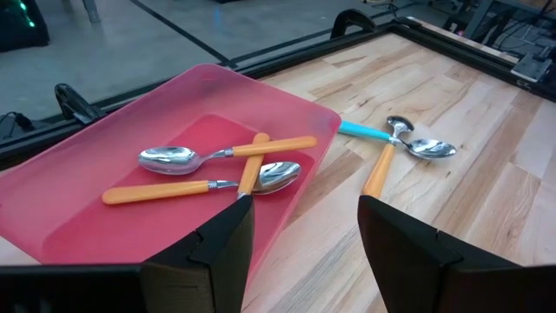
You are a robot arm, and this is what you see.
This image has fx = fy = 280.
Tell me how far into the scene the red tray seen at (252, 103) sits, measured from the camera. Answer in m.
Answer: The red tray seen at (252, 103) sits about 0.349 metres away.
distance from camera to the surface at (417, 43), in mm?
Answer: Its depth is about 684 millimetres.
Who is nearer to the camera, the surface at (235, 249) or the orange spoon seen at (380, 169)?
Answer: the surface at (235, 249)
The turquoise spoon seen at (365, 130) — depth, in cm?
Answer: It's 38.1 centimetres away.
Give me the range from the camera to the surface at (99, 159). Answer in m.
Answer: 0.261 metres.
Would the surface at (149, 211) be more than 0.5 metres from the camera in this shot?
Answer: No.
